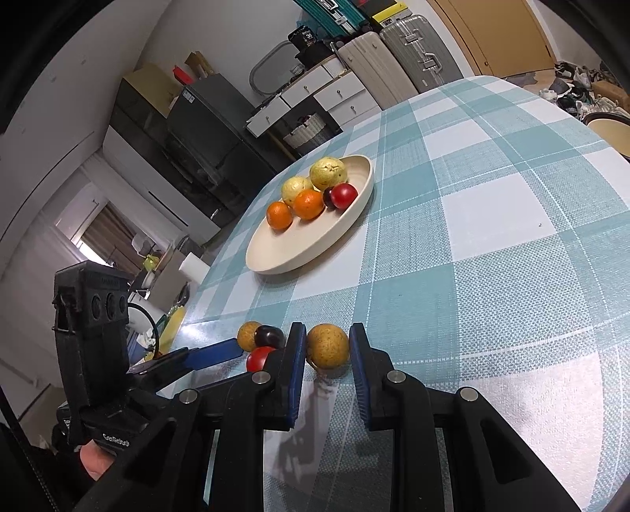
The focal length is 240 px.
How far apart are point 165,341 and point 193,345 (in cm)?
36.5

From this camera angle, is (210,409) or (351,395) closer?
(210,409)

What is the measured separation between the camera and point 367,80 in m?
1.24

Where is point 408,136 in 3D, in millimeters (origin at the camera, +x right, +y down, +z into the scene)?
(119, -197, 298)

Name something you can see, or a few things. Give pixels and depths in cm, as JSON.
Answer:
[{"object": "brown round fruit", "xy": [327, 345], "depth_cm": 11.2}]

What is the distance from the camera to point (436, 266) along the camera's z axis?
0.15 metres

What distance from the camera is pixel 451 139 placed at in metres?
0.22

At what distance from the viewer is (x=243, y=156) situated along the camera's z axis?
76.30 inches

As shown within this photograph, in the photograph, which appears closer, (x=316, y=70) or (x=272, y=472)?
(x=272, y=472)

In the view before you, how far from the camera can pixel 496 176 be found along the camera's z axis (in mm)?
152

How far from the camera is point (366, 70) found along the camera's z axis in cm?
117.1

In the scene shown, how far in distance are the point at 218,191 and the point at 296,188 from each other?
104.33 inches

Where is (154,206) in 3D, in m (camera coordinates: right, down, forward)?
(-2.533, -0.972, 2.801)

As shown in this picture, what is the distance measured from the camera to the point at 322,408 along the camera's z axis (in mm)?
135

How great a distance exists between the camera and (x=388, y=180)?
0.25 metres

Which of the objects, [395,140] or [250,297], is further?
[395,140]

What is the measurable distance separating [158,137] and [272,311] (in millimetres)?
2894

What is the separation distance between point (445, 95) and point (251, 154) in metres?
1.95
